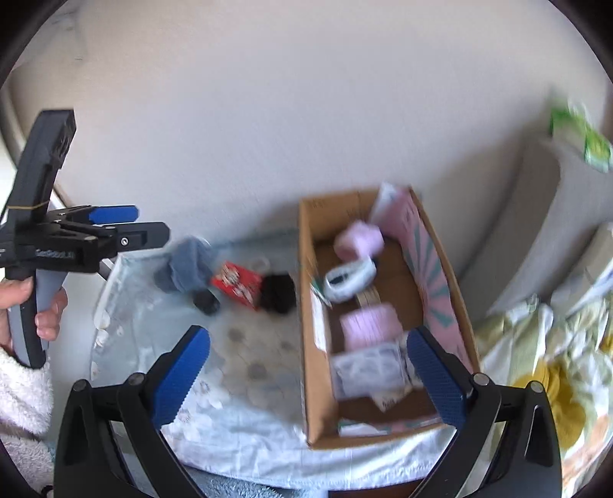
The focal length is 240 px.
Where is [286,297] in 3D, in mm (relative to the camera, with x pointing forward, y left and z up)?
(314, 28, -48)

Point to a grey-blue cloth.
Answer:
(186, 270)

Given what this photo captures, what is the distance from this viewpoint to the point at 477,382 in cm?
5.7

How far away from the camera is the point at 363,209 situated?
335 mm

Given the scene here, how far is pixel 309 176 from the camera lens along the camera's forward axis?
0.993ft

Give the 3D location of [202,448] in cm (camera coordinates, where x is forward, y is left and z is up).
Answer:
(21.9, 14.1, -25.1)

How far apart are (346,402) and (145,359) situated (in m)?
0.322

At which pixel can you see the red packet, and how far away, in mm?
(238, 285), 316 mm

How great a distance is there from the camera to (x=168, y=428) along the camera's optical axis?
0.233 m

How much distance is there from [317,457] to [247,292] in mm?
239

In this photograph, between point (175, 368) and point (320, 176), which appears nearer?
point (175, 368)

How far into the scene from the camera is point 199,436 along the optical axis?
9.02 inches

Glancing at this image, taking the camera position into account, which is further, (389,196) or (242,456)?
(389,196)

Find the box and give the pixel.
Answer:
(307, 307)

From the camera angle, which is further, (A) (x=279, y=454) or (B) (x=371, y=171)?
(B) (x=371, y=171)

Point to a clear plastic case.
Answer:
(369, 369)

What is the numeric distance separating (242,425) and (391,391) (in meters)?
0.192

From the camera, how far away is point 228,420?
0.247m

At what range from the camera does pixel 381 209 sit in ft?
1.086

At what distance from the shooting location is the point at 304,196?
0.327 meters

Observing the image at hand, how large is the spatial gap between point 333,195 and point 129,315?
427 mm
